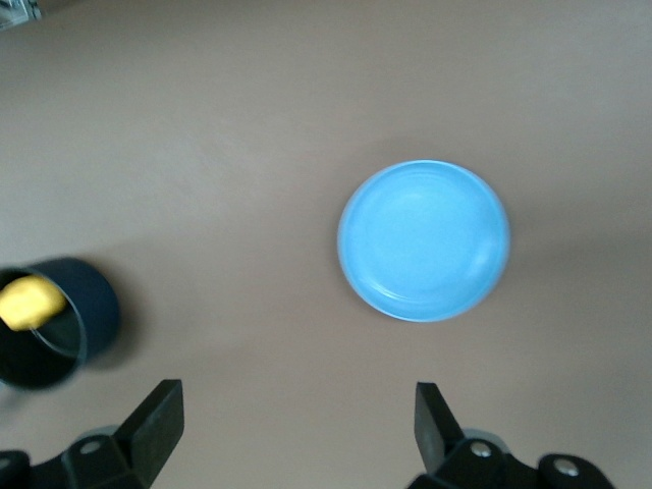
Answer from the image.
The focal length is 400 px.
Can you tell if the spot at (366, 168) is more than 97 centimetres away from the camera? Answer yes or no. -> No.
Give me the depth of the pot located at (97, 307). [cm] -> About 51.7 centimetres.
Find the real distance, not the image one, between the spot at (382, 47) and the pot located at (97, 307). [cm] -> About 49.0 centimetres.
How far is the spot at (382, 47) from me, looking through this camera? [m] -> About 0.468 metres.
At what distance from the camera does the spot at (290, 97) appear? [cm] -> About 49.0 centimetres.
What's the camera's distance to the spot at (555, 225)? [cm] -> About 47.9 centimetres.
